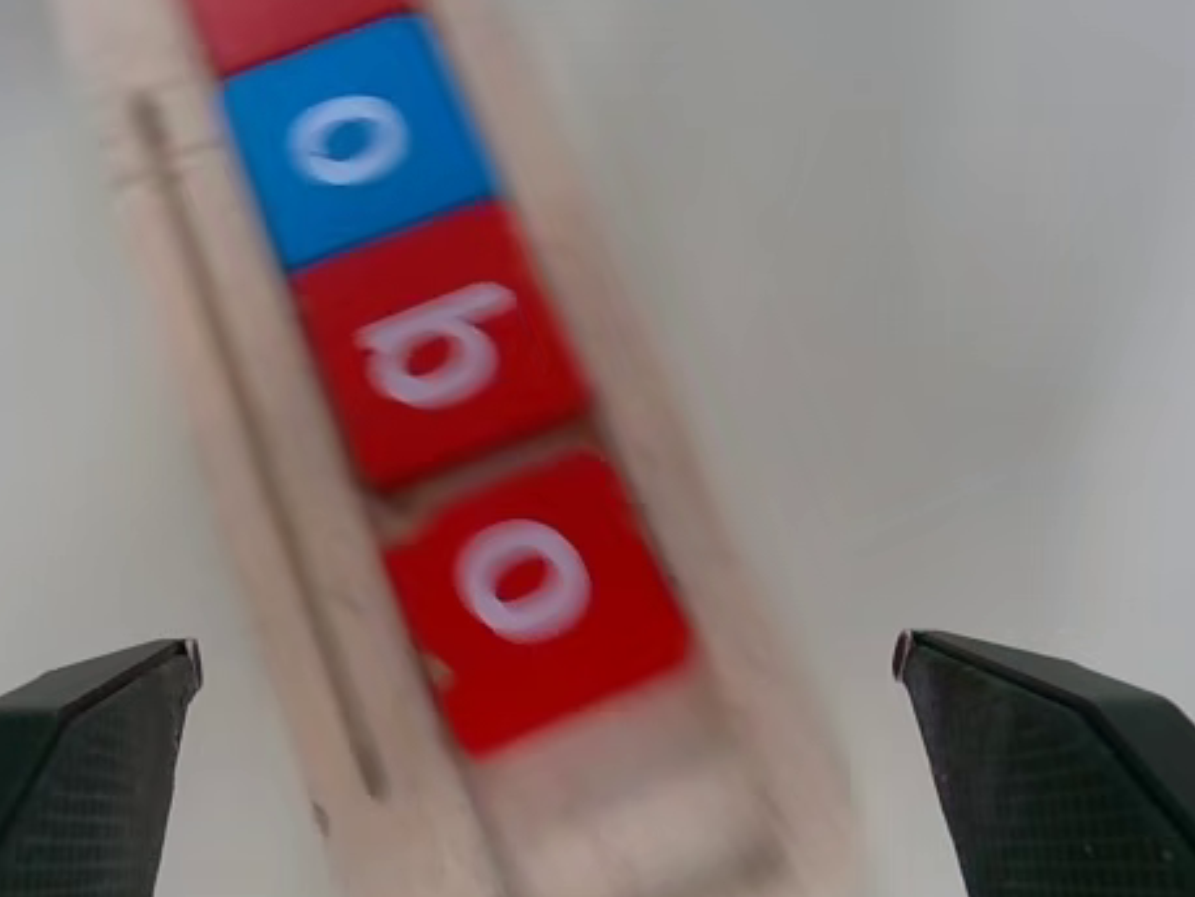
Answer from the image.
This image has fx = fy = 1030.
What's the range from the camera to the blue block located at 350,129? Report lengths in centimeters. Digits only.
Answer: 13.4
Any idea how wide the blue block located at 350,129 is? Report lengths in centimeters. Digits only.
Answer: 2.9
